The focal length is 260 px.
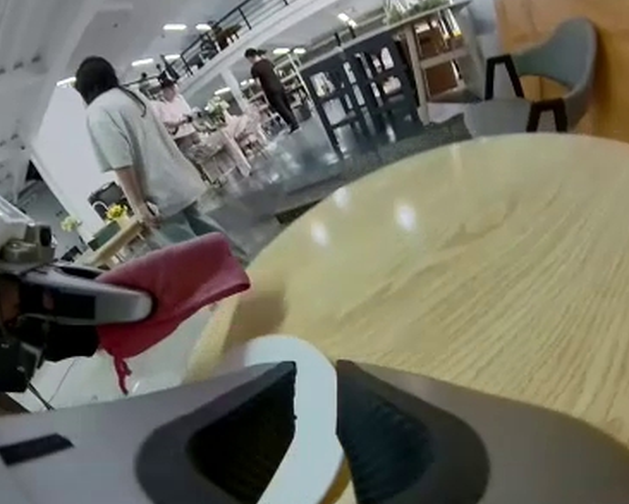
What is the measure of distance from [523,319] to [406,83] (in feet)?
7.190

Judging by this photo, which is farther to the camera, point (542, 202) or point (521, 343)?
point (542, 202)

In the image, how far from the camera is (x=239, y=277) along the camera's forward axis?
0.246 m

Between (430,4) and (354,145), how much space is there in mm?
1272

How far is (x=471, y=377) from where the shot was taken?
141mm

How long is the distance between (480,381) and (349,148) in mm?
2309

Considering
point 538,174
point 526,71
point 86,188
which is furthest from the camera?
point 86,188

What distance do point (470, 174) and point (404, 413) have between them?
0.996ft

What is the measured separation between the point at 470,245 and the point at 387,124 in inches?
92.99

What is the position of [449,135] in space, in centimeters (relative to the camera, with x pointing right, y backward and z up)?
(91.5, -152.4, 77.8)

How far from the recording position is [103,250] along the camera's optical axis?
1513mm

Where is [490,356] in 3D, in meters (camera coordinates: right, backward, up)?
(0.113, -0.143, -0.069)

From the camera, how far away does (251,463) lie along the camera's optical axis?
75mm

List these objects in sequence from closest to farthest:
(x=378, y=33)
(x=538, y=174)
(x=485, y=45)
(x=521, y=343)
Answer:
1. (x=521, y=343)
2. (x=538, y=174)
3. (x=485, y=45)
4. (x=378, y=33)

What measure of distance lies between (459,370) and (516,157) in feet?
0.894

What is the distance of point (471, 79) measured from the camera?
1753 millimetres

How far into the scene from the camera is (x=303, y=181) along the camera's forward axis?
228.0 cm

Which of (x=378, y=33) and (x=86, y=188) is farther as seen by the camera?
(x=86, y=188)

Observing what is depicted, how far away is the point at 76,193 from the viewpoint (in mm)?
3243

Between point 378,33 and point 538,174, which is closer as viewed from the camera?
point 538,174

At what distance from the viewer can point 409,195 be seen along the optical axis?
311mm

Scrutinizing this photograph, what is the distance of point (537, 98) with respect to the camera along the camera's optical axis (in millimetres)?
917

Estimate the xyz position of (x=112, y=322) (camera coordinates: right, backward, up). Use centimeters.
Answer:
(-16.5, -17.8, -6.0)
